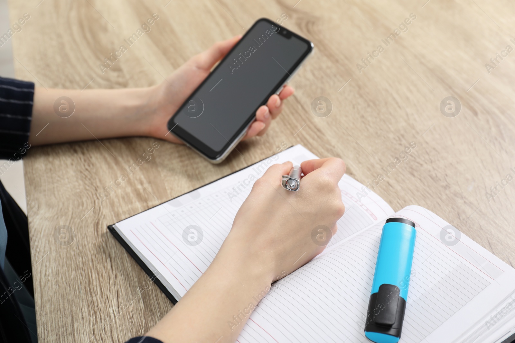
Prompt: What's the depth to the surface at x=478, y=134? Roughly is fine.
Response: 40 cm

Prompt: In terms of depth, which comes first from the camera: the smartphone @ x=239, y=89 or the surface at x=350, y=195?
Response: The surface at x=350, y=195

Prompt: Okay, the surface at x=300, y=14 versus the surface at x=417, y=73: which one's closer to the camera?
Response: The surface at x=417, y=73

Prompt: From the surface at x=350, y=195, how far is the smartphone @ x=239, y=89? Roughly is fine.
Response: 13 cm

